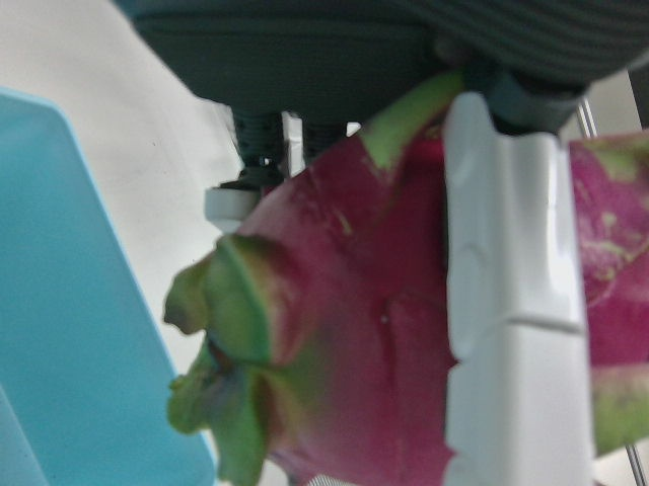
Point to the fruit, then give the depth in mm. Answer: column 355, row 304, 84 mm
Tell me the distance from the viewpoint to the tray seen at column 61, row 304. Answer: Approximately 291 mm
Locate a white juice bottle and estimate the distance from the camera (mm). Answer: No white juice bottle in this image
